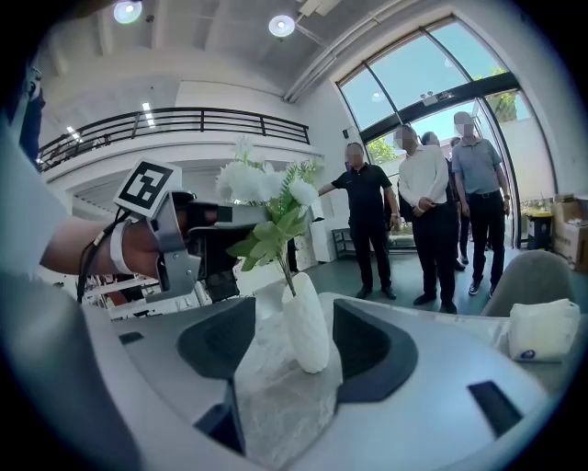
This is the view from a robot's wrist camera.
depth check: pixel 328,171 vs pixel 394,268, which is farther
Reply in plain English.
Answer:
Pixel 328,171 is the more distant one.
Compute the depth difference, pixel 228,118 minus pixel 209,160. (in feet) Round it. Reply in plain English.
Answer:
by 1 foot
So how far away from us is pixel 323,132 in this picture, in feet? Round it. Reply in plain English.
Answer:
I'd say 10 feet.
Work out how far pixel 206,131 is from the camera's viewpoint. (in feet) Round it. Reply in plain English.
Answer:
Depth: 7 feet.
Please give distance of pixel 328,171 from pixel 394,268. (in feet) Round it. Reply in plain English.
Answer:
About 9 feet apart.
I need to know if pixel 242,234 is closer than 0.9 feet to the camera. True or false?
Answer:
True
